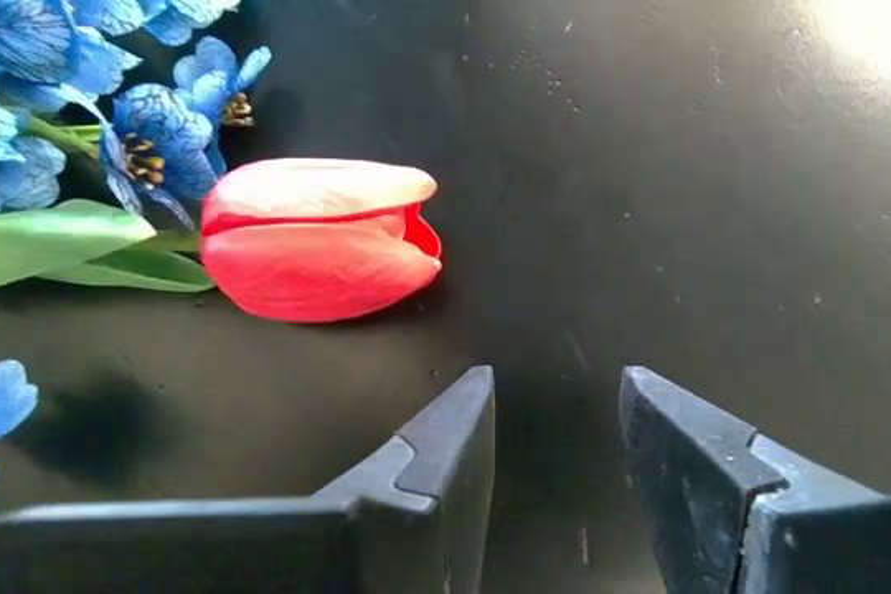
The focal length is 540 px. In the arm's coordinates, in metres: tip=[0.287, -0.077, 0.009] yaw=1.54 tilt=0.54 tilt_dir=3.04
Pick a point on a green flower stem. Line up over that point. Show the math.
Green flower stem: pixel (40, 129)
Where the gripper would land: (557, 390)
Gap right in the picture ≈ -0.109 m
Gap up in the picture ≈ 0.052 m
Picture right, in the arm's axes = (cos(yaw), sin(yaw)) = (cos(1.54), sin(1.54)) = (0.031, 1.000)
Picture up, in the arm's axes = (-sin(yaw), cos(yaw)) = (-1.000, 0.031)
Move = gap right · picture right + gap up · picture up = -0.109 · (0.031, 1.000) + 0.052 · (-1.000, 0.031) = (-0.055, -0.107) m
Target = tip + move = (0.287, -0.077) + (-0.055, -0.107) = (0.232, -0.184) m
Distance to move = √((-0.055)² + (-0.107)²) = 0.120 m
Lined up before moving (within 0.02 m)? 0.120 ≥ 0.02, so no
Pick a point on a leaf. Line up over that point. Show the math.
Leaf: pixel (37, 241)
Where the gripper would land: (557, 390)
Gap right in the picture ≈ -0.097 m
Gap up in the picture ≈ 0.025 m
Picture right, in the arm's axes = (cos(yaw), sin(yaw)) = (cos(1.54), sin(1.54)) = (0.031, 1.000)
Picture up, in the arm's axes = (-sin(yaw), cos(yaw)) = (-1.000, 0.031)
Move = gap right · picture right + gap up · picture up = -0.097 · (0.031, 1.000) + 0.025 · (-1.000, 0.031) = (-0.028, -0.096) m
Target = tip + move = (0.287, -0.077) + (-0.028, -0.096) = (0.259, -0.173) m
Distance to move = √((-0.028)² + (-0.096)²) = 0.100 m
Lined up before moving (within 0.02 m)? 0.100 ≥ 0.02, so no
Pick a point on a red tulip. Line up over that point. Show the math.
Red tulip: pixel (319, 241)
Where the gripper would land: (557, 390)
Gap right in the picture ≈ -0.048 m
Gap up in the picture ≈ 0.027 m
Picture right, in the arm's axes = (cos(yaw), sin(yaw)) = (cos(1.54), sin(1.54)) = (0.031, 1.000)
Picture up, in the arm's axes = (-sin(yaw), cos(yaw)) = (-1.000, 0.031)
Move = gap right · picture right + gap up · picture up = -0.048 · (0.031, 1.000) + 0.027 · (-1.000, 0.031) = (-0.028, -0.047) m
Target = tip + move = (0.287, -0.077) + (-0.028, -0.047) = (0.259, -0.124) m
Distance to move = √((-0.028)² + (-0.047)²) = 0.055 m
Lined up before moving (within 0.02 m)? 0.055 ≥ 0.02, so no
